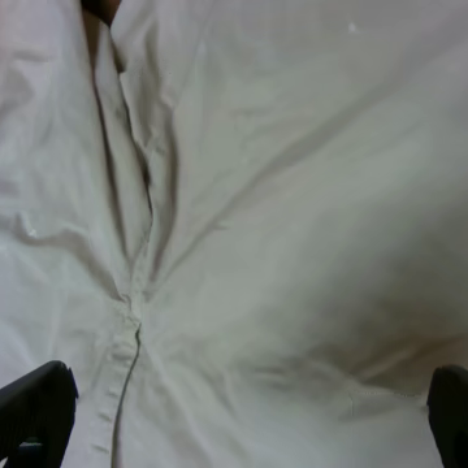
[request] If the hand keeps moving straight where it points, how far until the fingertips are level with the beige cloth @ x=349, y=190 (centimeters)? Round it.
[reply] 15 cm.
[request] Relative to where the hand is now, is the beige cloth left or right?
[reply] Right.
